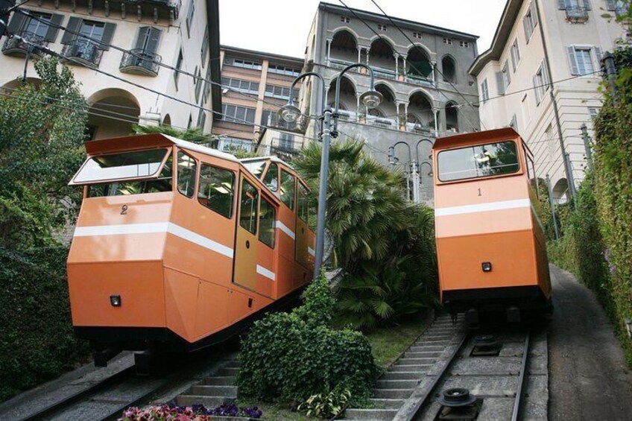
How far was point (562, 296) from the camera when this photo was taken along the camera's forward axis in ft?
37.8

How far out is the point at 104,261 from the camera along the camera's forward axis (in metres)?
6.03

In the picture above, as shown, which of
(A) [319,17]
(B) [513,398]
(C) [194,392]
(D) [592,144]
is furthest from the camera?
(A) [319,17]

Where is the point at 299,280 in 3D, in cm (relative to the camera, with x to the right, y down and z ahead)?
(-41, 172, 1057)

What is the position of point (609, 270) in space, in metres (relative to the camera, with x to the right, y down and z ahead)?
(5.38, 1.11, 7.91)

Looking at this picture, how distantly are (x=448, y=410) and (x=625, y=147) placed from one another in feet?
12.9

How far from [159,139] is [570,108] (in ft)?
65.4

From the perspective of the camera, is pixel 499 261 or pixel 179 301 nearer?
pixel 179 301

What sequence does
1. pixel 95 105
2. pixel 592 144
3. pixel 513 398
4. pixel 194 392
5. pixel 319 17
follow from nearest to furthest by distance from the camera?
pixel 513 398 < pixel 194 392 < pixel 592 144 < pixel 95 105 < pixel 319 17

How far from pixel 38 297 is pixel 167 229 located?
148 inches

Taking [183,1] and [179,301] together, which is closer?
[179,301]

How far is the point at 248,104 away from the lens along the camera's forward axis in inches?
1629

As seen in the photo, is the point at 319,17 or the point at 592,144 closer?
the point at 592,144

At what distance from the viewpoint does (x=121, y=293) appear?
5.96 m

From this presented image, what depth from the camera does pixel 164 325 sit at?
582cm

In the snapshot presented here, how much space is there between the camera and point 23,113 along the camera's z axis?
9680 millimetres

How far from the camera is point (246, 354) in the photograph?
265 inches

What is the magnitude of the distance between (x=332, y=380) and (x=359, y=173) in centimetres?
642

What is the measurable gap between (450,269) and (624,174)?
10.4ft

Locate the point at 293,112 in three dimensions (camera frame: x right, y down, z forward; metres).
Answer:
(-0.53, -2.30, 10.05)

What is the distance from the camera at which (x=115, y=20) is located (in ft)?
62.6

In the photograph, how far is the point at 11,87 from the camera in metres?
16.9

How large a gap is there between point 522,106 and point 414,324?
2036cm
